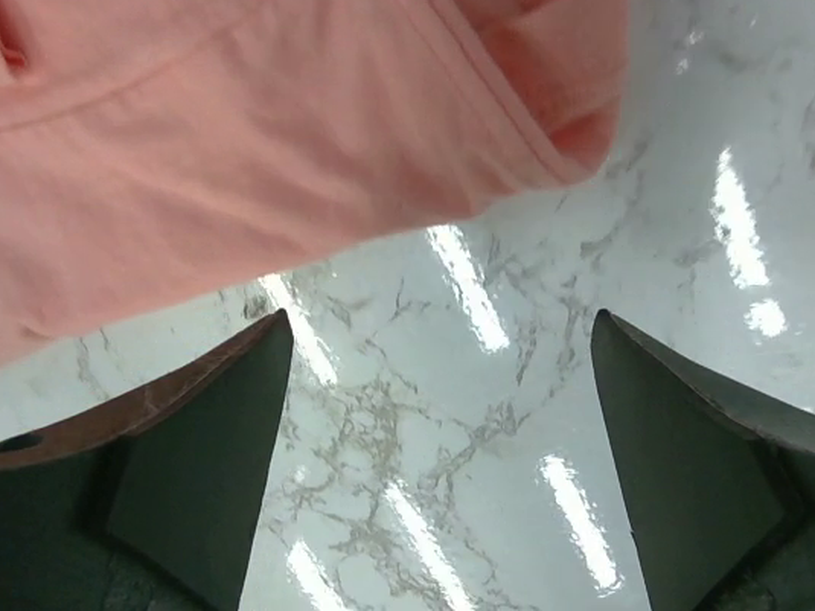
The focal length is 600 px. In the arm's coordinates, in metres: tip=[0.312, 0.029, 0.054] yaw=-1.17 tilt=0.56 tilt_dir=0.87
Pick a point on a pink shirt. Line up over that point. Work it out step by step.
Pink shirt: at (232, 81)
Where the gripper would land: (477, 266)
Offset right in the picture: about -0.078 m
Offset up in the picture: about 0.055 m
Picture right, in the arm's axes = (cos(yaw), sin(yaw)) = (cos(-1.17), sin(-1.17)) = (0.390, -0.921)
Picture up, in the arm's axes = (-sin(yaw), cos(yaw)) = (0.921, 0.390)
Move = offset right * picture right + offset up * picture up = -0.078 * (0.390, -0.921) + 0.055 * (0.921, 0.390) = (0.020, 0.093) m
Target = tip + move = (0.312, 0.029) + (0.020, 0.093) = (0.332, 0.122) m
Distance to move = sqrt(0.020^2 + 0.093^2) = 0.095 m
Already lined up (within 0.02 m)? 0.095 >= 0.02, so no
